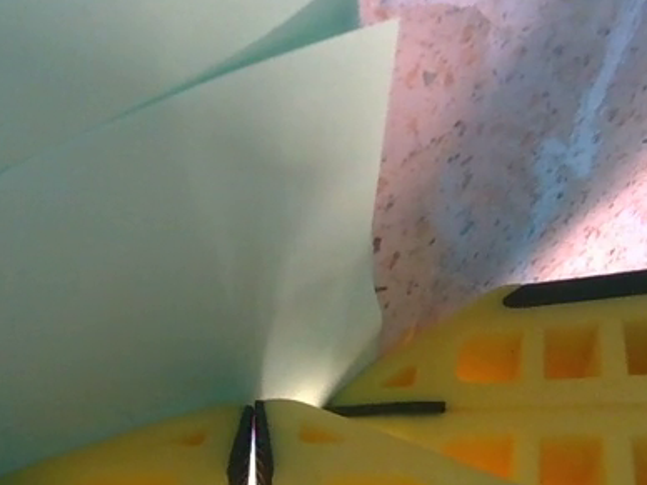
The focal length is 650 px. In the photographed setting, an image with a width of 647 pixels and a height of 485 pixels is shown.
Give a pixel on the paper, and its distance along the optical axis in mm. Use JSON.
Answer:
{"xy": [40, 205], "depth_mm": 52}

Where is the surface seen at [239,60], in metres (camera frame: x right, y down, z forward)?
(-0.008, -0.017, 0.060)

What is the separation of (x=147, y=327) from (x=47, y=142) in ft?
0.084

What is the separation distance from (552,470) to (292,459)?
0.129 feet

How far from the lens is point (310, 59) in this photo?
6.6 cm

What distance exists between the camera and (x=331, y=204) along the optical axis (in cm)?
8.1

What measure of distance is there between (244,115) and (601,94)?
0.083m

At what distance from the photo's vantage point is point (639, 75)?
0.130 m

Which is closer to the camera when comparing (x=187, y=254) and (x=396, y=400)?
(x=187, y=254)

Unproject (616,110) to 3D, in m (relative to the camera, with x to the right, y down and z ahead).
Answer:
(0.056, -0.026, 0.131)

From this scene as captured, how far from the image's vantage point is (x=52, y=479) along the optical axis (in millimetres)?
65

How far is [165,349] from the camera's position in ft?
0.239

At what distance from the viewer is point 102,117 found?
2.06 inches

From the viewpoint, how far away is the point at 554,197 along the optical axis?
13.3 cm

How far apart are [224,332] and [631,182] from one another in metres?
0.119

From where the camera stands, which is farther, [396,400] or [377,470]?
[396,400]

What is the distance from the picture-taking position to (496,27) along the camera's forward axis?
87 millimetres
